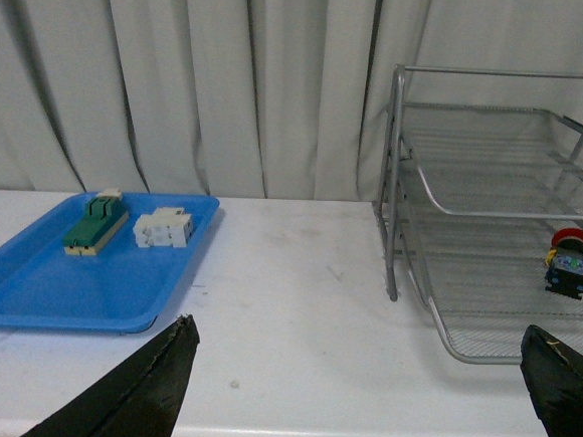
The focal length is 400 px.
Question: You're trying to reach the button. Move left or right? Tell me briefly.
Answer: right

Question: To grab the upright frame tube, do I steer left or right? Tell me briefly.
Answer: Right, judging by the image.

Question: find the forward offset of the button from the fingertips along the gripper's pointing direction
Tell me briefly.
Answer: Around 245 mm forward.

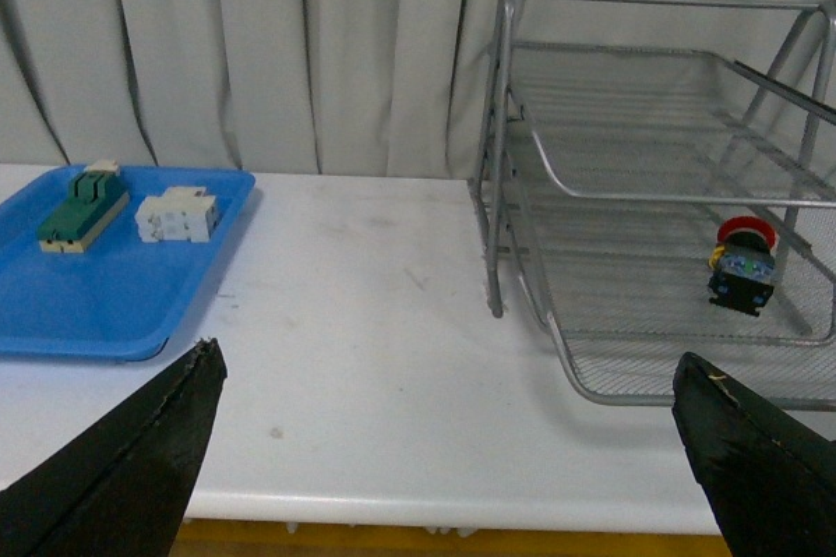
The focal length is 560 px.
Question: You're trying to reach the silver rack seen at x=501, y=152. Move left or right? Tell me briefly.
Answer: right

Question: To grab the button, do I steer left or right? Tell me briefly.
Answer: Right, judging by the image.

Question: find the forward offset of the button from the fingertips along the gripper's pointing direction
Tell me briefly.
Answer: Around 246 mm forward.

